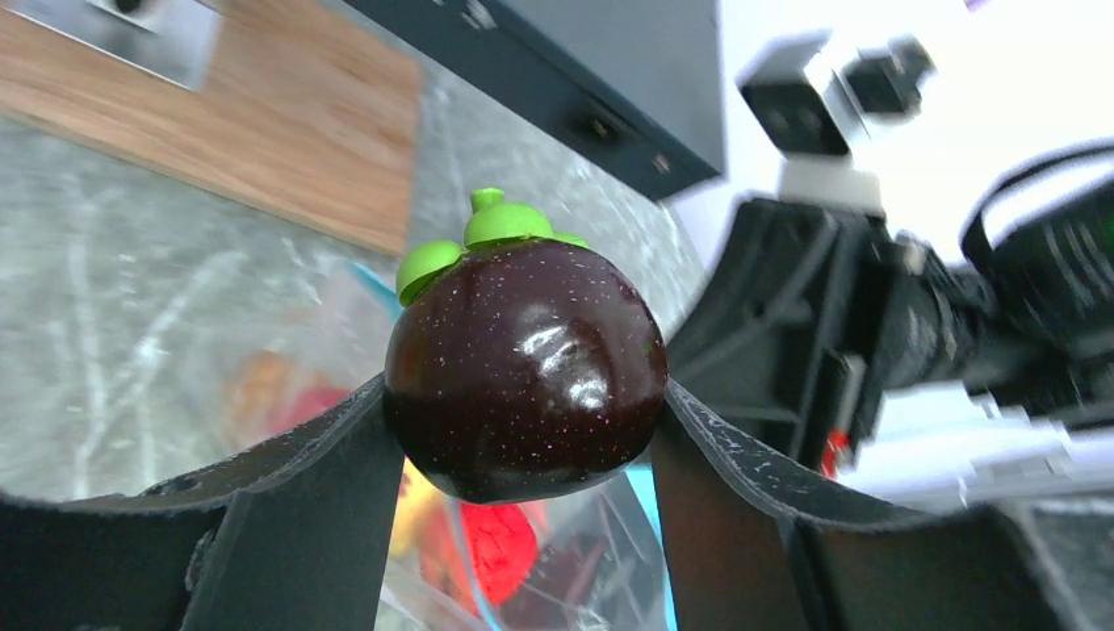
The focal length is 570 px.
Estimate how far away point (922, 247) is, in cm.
18.7
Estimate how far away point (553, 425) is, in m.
0.107
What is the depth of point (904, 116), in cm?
19.7
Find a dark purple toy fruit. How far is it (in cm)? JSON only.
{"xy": [526, 371], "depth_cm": 10.6}
